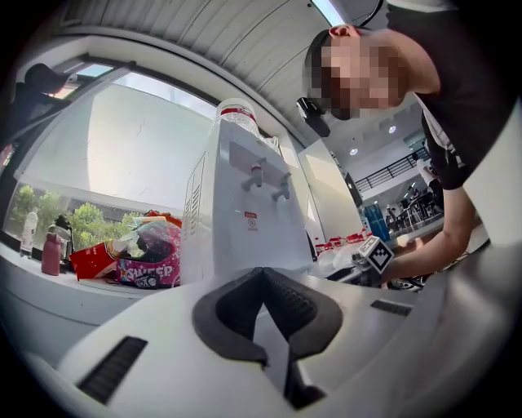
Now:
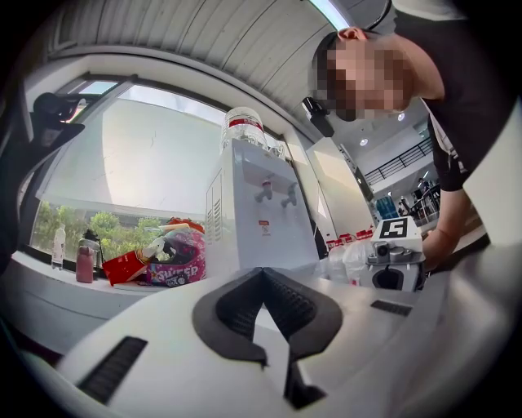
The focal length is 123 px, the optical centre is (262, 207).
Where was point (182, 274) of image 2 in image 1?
[153, 274]
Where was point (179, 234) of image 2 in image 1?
[154, 228]
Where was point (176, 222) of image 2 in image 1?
[154, 215]
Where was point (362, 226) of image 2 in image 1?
[353, 230]
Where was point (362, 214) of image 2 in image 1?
[352, 218]
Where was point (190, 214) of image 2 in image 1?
[170, 208]
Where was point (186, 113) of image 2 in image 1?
[180, 105]
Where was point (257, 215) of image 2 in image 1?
[243, 206]
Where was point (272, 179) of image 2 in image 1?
[262, 165]
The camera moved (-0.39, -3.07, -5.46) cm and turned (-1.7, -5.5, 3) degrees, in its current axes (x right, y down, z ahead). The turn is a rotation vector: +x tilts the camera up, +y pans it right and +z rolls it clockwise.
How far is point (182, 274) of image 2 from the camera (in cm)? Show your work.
Same point in image 1: (153, 274)
Lens distortion: too large to triangulate
Estimated depth ≈ 38.4 cm
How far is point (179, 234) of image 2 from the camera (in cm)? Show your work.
Same point in image 1: (154, 228)
Lens distortion: too large to triangulate
Estimated depth ≈ 45.3 cm
